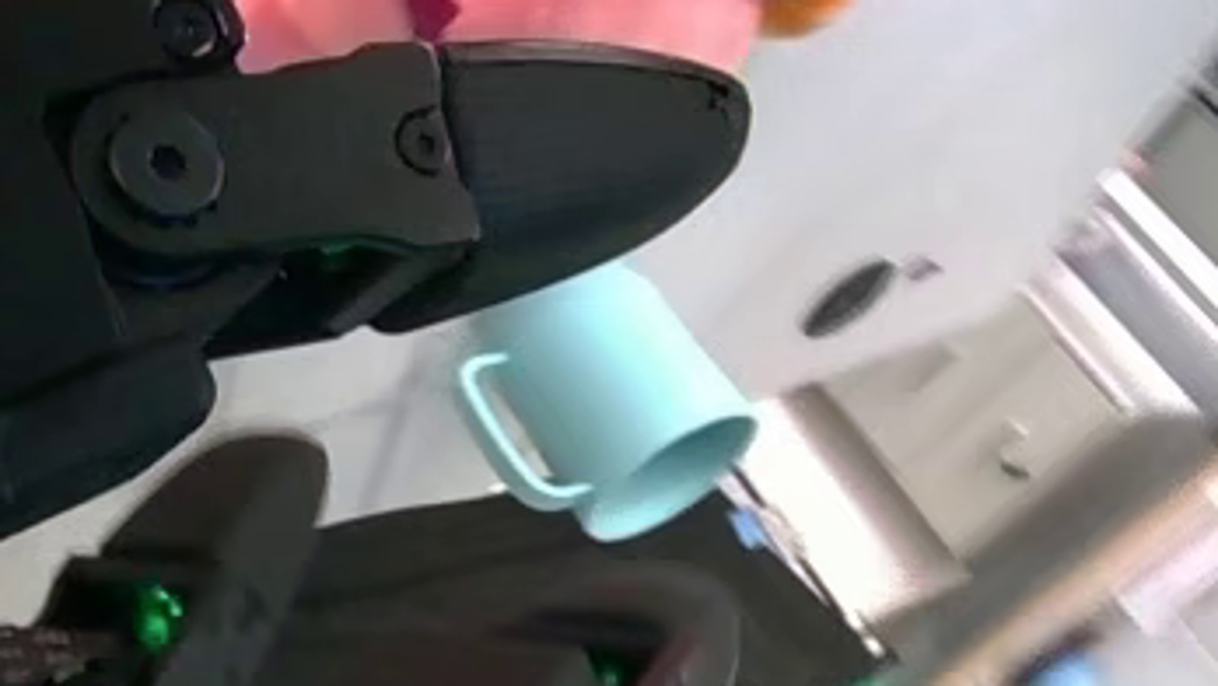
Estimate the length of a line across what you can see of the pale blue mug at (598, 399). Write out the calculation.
Real span ≈ 8.6 cm
Opposite edges: (500, 478), (686, 330)
Apparent span = sqrt((686 - 500)^2 + (478 - 330)^2) = 238 px
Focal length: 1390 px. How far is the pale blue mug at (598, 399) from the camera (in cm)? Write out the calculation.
Distance from the camera = focal length * real span / apparent span = 1390 * 8.6 / 238 = 50.2 cm
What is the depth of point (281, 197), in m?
0.09
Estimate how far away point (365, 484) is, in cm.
62.3
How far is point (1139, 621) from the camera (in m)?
2.16
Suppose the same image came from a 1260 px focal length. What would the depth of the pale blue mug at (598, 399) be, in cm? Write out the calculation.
Distance from the camera = focal length * real span / apparent span = 1260 * 8.6 / 238 = 45.5 cm
